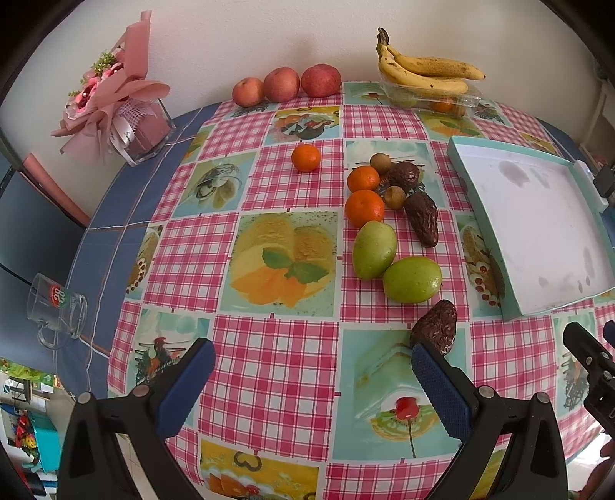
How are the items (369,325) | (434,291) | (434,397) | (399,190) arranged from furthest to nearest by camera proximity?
(399,190) > (369,325) > (434,291) > (434,397)

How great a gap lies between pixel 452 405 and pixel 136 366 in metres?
0.301

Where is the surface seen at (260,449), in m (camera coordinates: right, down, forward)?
(-0.043, 0.152, 0.156)

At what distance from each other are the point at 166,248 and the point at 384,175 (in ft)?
0.956

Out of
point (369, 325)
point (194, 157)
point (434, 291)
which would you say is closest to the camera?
point (434, 291)

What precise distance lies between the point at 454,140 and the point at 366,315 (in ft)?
0.814

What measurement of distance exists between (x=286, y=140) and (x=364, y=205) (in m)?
0.189

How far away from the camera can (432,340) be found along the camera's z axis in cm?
15.1

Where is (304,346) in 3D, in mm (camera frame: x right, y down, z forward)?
(-6, 64, 194)

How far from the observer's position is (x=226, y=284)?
23.2 cm

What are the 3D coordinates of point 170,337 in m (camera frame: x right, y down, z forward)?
(-0.154, 0.073, 0.217)

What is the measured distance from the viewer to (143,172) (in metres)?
0.380

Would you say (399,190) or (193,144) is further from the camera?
(193,144)

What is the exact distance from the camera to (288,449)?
15.4cm

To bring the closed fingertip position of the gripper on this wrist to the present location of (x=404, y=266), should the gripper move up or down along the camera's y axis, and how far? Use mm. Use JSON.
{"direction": "up", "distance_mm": 38}

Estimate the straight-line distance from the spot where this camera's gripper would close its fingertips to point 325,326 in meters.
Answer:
0.071

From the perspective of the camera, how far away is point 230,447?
0.521ft

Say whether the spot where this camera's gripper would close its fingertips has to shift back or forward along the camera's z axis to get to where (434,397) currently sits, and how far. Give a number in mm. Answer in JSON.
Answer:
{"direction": "back", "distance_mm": 55}

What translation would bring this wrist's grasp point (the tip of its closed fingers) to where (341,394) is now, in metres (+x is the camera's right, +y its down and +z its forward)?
(0.025, 0.065, 0.041)

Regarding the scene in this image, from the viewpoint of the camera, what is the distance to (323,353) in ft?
0.621

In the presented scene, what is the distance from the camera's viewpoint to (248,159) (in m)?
0.311

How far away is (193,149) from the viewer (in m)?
0.358

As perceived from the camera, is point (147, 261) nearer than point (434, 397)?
No

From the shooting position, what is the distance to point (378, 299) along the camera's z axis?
7.96 inches

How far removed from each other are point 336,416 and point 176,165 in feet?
1.492

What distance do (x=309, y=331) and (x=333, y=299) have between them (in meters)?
0.035

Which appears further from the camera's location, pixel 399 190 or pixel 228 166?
pixel 228 166
